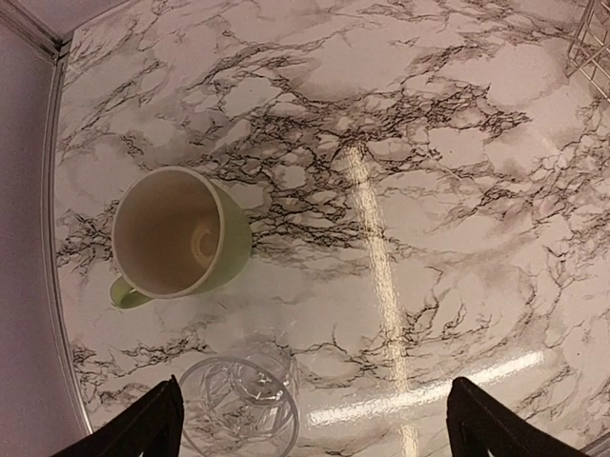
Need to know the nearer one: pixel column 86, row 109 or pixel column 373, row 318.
Pixel column 373, row 318.
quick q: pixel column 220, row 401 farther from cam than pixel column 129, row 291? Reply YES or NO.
YES.
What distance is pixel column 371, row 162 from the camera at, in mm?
About 275 millimeters.
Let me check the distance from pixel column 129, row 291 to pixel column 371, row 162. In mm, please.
About 220 millimeters.
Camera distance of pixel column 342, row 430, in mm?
About 252 millimeters.
